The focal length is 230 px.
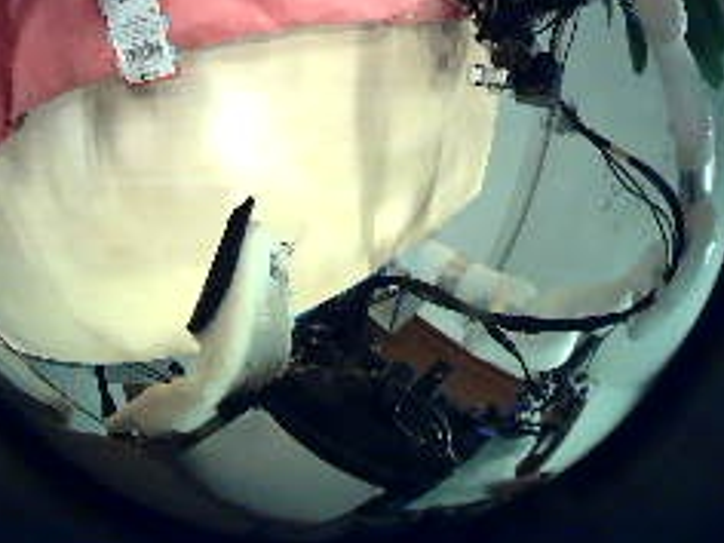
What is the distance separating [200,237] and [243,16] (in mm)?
185

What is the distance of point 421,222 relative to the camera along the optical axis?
488 mm

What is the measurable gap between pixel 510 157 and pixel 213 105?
4.082 ft

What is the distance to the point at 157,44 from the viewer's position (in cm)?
5.1

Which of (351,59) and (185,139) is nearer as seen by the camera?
(185,139)

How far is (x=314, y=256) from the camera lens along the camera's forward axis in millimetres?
308

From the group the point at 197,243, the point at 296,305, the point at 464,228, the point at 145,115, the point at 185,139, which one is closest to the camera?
the point at 145,115

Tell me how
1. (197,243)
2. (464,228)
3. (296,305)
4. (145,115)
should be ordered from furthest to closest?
(464,228) → (296,305) → (197,243) → (145,115)

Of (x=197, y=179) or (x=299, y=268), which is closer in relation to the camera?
(x=197, y=179)

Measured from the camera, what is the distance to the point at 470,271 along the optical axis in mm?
498

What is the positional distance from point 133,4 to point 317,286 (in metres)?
0.36

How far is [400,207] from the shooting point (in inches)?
15.18

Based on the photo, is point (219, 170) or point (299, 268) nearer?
point (219, 170)

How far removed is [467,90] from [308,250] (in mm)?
421

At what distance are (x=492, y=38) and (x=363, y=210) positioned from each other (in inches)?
11.13

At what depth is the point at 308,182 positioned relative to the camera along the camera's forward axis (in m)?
0.22

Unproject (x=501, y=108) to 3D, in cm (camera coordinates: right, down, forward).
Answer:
(69.4, -62.7, 83.0)

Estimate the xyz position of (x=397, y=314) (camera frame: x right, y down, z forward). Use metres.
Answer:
(0.201, 0.258, 1.494)

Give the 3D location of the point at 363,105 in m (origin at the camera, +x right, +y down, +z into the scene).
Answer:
(0.007, -0.168, 0.204)

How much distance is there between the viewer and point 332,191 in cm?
25.5

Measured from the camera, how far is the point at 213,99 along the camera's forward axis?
0.11 metres

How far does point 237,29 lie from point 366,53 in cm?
14.7

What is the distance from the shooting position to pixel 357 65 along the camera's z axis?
16.5cm
